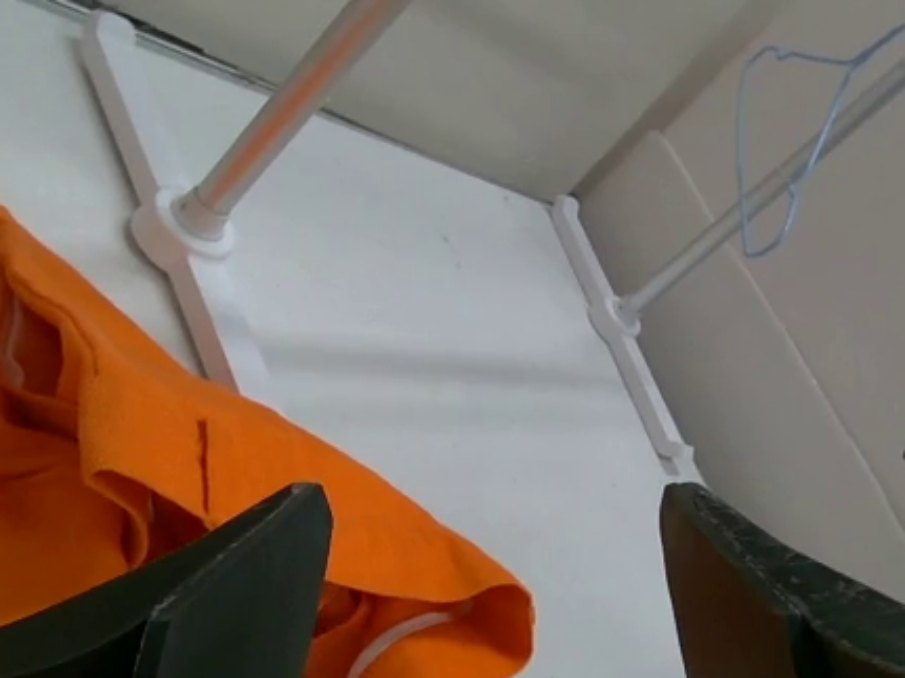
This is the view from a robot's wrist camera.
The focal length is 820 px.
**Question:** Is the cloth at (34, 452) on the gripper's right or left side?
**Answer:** Left, judging by the image.

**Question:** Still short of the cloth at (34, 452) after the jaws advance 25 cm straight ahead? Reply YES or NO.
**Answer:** NO

